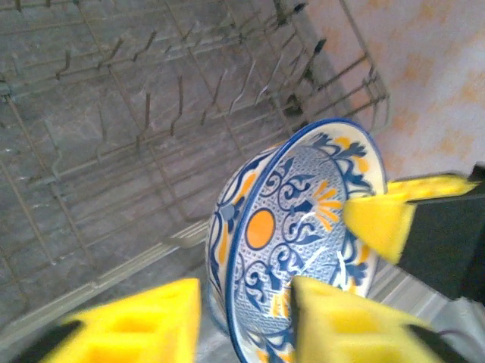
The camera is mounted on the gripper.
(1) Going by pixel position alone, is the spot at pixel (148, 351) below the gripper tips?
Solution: yes
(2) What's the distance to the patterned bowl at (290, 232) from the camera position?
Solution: 183mm
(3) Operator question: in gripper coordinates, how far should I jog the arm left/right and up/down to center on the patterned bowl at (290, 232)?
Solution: right 29mm; down 36mm
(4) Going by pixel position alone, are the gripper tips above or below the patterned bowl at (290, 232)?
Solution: below
